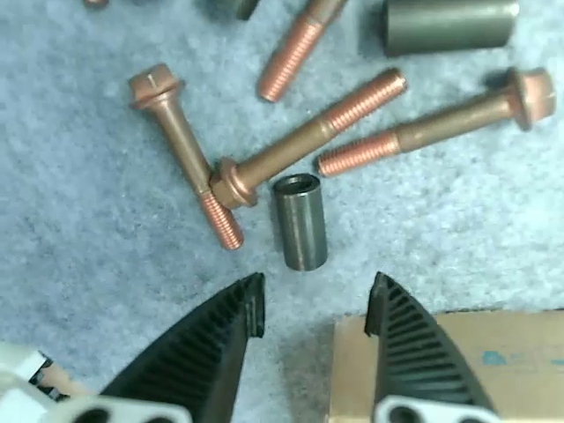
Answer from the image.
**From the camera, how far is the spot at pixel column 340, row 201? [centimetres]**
~15.4 centimetres

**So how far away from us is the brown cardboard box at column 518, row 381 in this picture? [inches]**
~5.5 inches

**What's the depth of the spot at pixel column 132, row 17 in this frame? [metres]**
~0.131 metres

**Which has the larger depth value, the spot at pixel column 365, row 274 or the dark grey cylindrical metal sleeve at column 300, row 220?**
the spot at pixel column 365, row 274

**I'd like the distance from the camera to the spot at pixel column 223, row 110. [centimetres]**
~14.3 centimetres

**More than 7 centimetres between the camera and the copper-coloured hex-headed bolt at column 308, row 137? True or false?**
true

